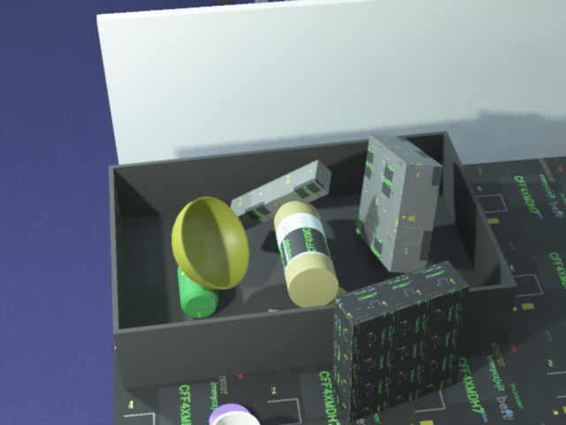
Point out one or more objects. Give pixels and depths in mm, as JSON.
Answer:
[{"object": "box", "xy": [398, 339], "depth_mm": 1438}]

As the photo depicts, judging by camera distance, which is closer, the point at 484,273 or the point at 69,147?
the point at 484,273

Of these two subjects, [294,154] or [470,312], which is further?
[294,154]

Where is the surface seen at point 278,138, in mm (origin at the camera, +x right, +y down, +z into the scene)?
(-10, -154, 2169)

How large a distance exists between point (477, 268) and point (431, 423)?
0.324 metres

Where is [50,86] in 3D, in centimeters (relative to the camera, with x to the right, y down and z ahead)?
(-85.3, -46.3, 381.7)

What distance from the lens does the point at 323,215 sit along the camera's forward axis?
1.863 m

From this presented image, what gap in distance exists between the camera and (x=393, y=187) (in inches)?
63.59

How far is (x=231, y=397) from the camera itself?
1.553m

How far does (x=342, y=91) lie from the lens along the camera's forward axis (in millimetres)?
2111

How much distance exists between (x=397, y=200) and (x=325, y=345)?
247 millimetres

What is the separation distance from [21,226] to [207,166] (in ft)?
5.128

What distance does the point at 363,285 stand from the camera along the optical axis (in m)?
1.725

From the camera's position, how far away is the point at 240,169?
1832 mm

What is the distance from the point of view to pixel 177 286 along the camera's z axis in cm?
173.2

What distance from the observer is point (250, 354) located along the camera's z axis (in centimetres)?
156.2

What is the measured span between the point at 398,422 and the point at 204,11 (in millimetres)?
879

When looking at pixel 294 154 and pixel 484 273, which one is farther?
pixel 294 154
